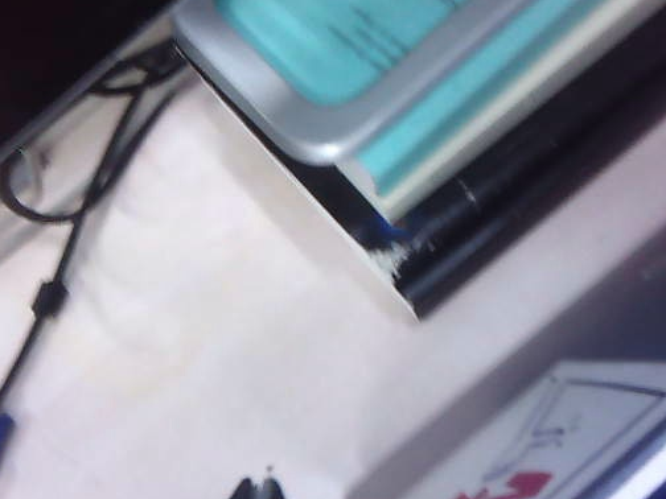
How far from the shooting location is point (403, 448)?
1.011 feet

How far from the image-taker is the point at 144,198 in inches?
15.52

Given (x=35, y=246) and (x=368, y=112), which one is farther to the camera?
(x=35, y=246)

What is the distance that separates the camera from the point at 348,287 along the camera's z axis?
1.128 feet

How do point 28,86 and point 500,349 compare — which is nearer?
point 28,86

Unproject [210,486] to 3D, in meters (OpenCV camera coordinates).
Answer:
(-0.066, 0.129, 0.323)

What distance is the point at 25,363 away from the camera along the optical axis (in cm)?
37.3

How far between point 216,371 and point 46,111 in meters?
0.19

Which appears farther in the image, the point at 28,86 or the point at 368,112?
the point at 368,112

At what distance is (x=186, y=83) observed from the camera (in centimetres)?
41.8

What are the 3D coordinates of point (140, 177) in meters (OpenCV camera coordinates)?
(-0.129, -0.048, 0.401)

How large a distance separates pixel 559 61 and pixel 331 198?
126 mm

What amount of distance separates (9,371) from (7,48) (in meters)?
0.26

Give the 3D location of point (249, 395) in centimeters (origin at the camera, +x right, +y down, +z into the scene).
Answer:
(-4.7, 8.2, 33.5)

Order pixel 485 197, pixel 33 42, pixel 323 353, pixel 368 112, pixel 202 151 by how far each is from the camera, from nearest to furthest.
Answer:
pixel 33 42 → pixel 368 112 → pixel 485 197 → pixel 323 353 → pixel 202 151

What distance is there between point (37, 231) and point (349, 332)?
228 mm

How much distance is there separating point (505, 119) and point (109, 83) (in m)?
0.26

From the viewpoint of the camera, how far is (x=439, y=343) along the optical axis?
32.2cm

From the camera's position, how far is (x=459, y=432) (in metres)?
0.30

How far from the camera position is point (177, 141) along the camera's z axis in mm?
403

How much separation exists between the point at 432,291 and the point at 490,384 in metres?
0.06

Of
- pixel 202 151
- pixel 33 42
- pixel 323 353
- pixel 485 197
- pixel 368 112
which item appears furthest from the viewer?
pixel 202 151

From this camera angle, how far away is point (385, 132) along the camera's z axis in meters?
0.26
